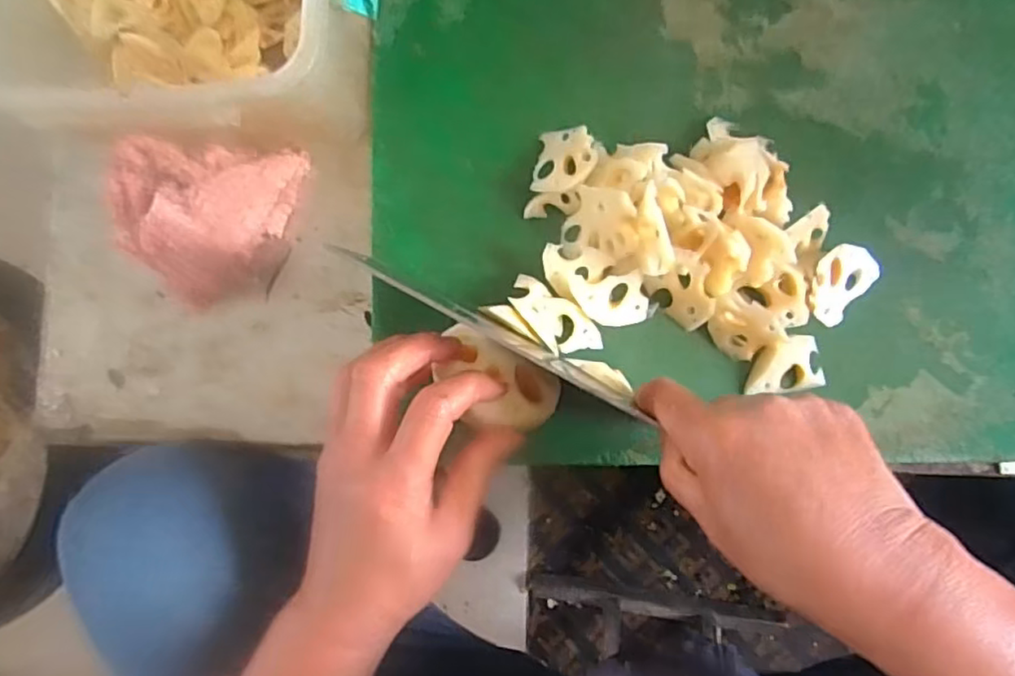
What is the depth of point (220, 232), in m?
0.370
